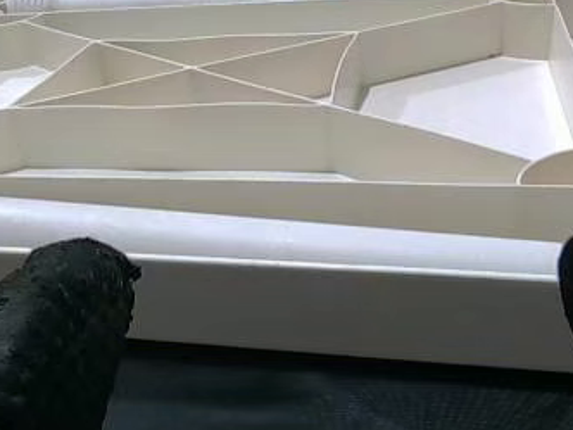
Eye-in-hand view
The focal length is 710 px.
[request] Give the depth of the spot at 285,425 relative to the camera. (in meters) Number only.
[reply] 0.179
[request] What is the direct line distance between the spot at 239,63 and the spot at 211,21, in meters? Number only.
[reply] 0.102
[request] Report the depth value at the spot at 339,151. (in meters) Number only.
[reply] 0.269
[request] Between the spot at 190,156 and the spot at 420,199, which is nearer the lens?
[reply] spot at 420,199
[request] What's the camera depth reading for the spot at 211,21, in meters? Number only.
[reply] 0.429
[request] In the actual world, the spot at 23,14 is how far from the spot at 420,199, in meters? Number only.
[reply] 0.369
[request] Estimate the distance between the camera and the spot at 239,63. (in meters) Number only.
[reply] 0.340
